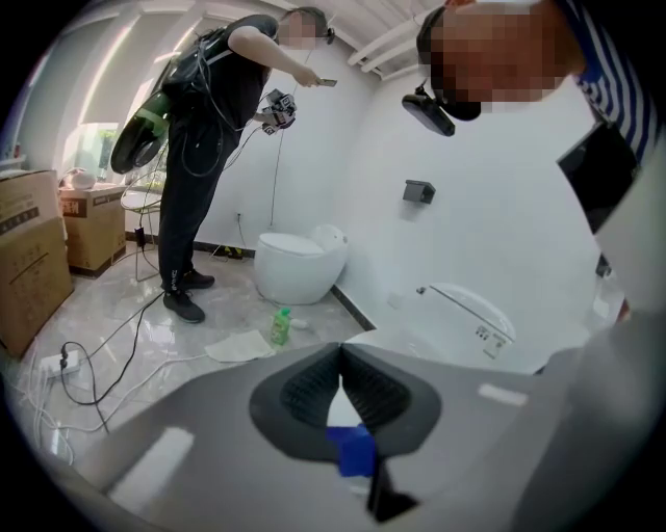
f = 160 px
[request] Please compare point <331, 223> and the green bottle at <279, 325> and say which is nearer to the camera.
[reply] Of point <331, 223> and the green bottle at <279, 325>, the lower depth value goes to the green bottle at <279, 325>.
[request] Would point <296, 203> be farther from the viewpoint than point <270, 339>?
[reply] yes
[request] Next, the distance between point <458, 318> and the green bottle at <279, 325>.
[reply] From point <458, 318> to the green bottle at <279, 325> it is 78cm.
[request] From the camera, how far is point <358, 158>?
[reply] The image puts point <358, 158> at a depth of 146cm.
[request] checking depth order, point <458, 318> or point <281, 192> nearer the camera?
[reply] Between point <458, 318> and point <281, 192>, the one closer to the camera is point <458, 318>.
